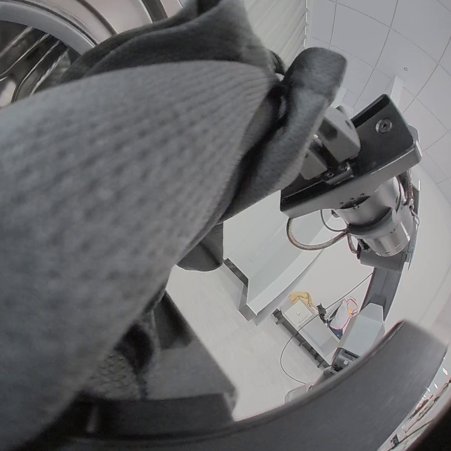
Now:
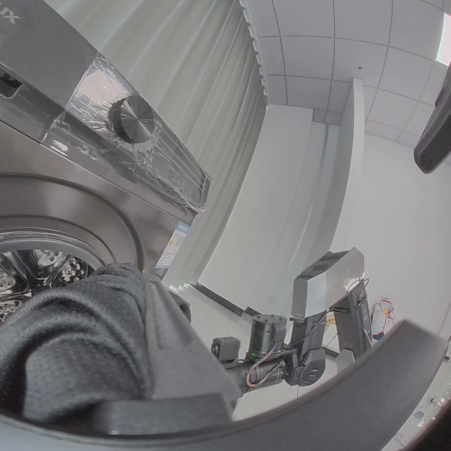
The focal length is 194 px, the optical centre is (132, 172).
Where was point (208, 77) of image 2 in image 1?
[254, 10]
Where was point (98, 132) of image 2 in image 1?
out of view
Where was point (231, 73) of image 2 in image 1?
[277, 18]
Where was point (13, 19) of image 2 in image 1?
out of view
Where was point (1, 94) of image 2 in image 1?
out of view
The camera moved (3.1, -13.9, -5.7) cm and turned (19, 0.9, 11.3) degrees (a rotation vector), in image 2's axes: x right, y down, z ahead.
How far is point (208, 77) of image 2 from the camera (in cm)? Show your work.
In image 1: (254, 10)
Lens distortion: too large to triangulate
Depth by eye ≈ 127.9 cm
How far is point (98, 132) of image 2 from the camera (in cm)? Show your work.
In image 1: out of view, so can't triangulate
Depth by eye ≈ 20.9 cm
